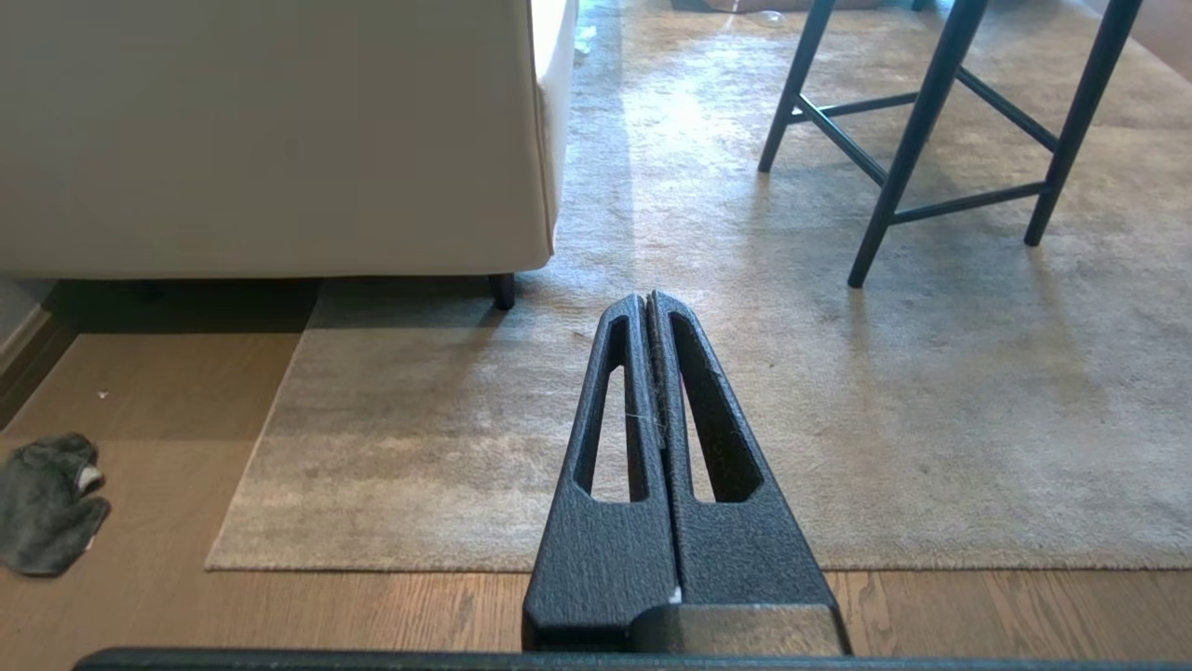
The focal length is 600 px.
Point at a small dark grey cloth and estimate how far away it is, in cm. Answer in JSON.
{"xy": [51, 520], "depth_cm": 76.9}
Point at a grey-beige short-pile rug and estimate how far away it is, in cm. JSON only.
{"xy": [966, 394], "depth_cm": 90.4}
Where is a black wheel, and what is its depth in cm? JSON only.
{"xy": [507, 287], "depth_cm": 101.2}
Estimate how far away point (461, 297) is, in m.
1.047
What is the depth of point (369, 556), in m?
0.761
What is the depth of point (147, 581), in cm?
75.6
